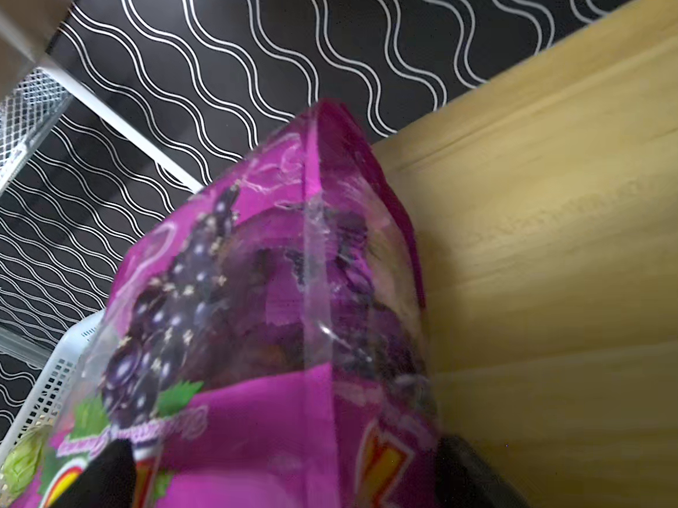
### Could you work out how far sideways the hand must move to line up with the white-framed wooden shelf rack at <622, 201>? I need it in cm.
10.5 cm right.

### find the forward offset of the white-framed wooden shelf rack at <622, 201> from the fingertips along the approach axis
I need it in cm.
Approx. 4.8 cm.

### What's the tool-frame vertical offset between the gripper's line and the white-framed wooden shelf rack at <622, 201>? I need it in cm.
4.3 cm up.

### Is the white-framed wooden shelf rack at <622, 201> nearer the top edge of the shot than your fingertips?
Yes.

